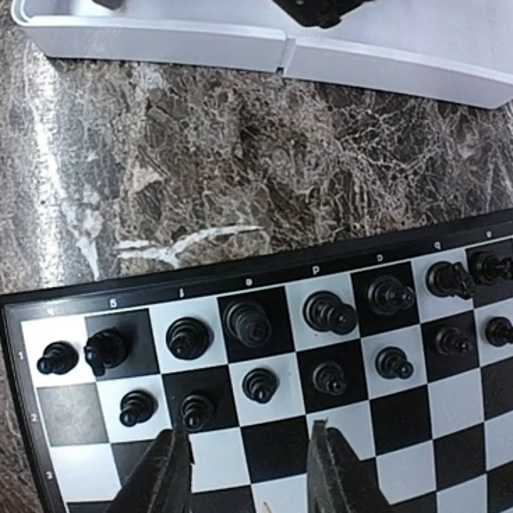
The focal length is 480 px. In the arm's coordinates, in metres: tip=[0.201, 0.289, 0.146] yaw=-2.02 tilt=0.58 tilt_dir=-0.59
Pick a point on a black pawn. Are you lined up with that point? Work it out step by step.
Black pawn: at (138, 404)
Going straight down, the gripper lands at: (228, 353)
Error right in the image ~ -0.042 m
Error up in the image ~ -0.024 m
Image right, in the arm's axes = (cos(yaw), sin(yaw)) = (cos(-2.02), sin(-2.02)) = (-0.434, -0.901)
Image up, in the arm's axes = (-sin(yaw), cos(yaw)) = (0.901, -0.434)
Move = error right * image right + error up * image up = -0.042 * (-0.434, -0.901) + (-0.024) * (0.901, -0.434) = (-0.003, 0.048) m
Goal = tip + move = (0.201, 0.289) + (-0.003, 0.048) = (0.198, 0.337) m
Distance to move = sqrt((-0.003)**2 + 0.048**2) = 0.048 m
Lined up (within 0.02 m)? 0.048 >= 0.02, so no
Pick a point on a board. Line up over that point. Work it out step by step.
Board: at (448, 437)
Going straight down, the gripper lands at: (228, 353)
Error right in the image ~ 0.112 m
Error up in the image ~ -0.053 m
Image right, in the arm's axes = (cos(yaw), sin(yaw)) = (cos(-2.02), sin(-2.02)) = (-0.434, -0.901)
Image up, in the arm's axes = (-sin(yaw), cos(yaw)) = (0.901, -0.434)
Move = error right * image right + error up * image up = 0.112 * (-0.434, -0.901) + (-0.053) * (0.901, -0.434) = (-0.096, -0.078) m
Goal = tip + move = (0.201, 0.289) + (-0.096, -0.078) = (0.105, 0.211) m
Distance to move = sqrt((-0.096)**2 + (-0.078)**2) = 0.124 m
Lined up to begin with (within 0.02 m)? 0.124 >= 0.02, so no
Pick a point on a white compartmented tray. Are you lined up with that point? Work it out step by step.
White compartmented tray: at (448, 35)
Going straight down, the gripper lands at: (228, 353)
Error right in the image ~ 0.129 m
Error up in the image ~ 0.170 m
Image right, in the arm's axes = (cos(yaw), sin(yaw)) = (cos(-2.02), sin(-2.02)) = (-0.434, -0.901)
Image up, in the arm's axes = (-sin(yaw), cos(yaw)) = (0.901, -0.434)
Move = error right * image right + error up * image up = 0.129 * (-0.434, -0.901) + 0.170 * (0.901, -0.434) = (0.097, -0.190) m
Goal = tip + move = (0.201, 0.289) + (0.097, -0.190) = (0.298, 0.099) m
Distance to move = sqrt(0.097**2 + (-0.190)**2) = 0.213 m
Lined up (within 0.02 m)? 0.213 >= 0.02, so no
